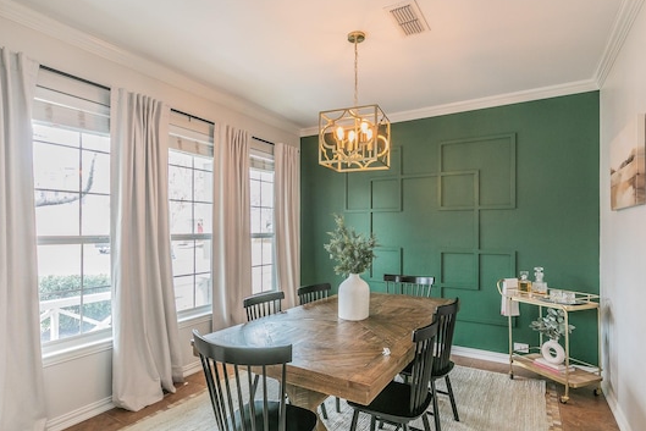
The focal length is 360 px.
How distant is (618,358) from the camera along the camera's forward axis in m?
2.70

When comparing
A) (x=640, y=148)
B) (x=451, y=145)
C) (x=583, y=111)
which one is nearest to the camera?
(x=640, y=148)

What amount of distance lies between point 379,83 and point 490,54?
3.31 feet

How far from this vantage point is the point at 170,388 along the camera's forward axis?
3.03m

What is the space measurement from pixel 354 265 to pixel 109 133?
2188 millimetres

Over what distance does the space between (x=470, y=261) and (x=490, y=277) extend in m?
0.26

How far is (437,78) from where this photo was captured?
11.2 feet

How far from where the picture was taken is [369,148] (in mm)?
2425

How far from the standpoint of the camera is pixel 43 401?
7.76 feet

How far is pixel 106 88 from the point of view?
285cm

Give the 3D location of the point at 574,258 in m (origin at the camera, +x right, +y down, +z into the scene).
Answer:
(2.47, 0.42, 3.52)

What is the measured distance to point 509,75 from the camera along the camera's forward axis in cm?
335

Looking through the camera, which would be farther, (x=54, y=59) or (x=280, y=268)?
(x=280, y=268)

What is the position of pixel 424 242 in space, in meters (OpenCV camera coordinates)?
(1.20, 0.32, 4.25)

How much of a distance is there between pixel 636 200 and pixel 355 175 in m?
3.03

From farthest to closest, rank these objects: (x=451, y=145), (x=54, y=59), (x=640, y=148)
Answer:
1. (x=451, y=145)
2. (x=54, y=59)
3. (x=640, y=148)

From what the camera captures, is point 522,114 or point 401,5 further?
point 522,114

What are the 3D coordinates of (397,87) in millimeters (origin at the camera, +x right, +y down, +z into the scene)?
(748, -1283, 3642)

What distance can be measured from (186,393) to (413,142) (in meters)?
3.56

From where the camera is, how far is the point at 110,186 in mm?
2838

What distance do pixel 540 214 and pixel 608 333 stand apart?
123 cm

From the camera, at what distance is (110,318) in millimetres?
2910

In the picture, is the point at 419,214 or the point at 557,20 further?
the point at 419,214
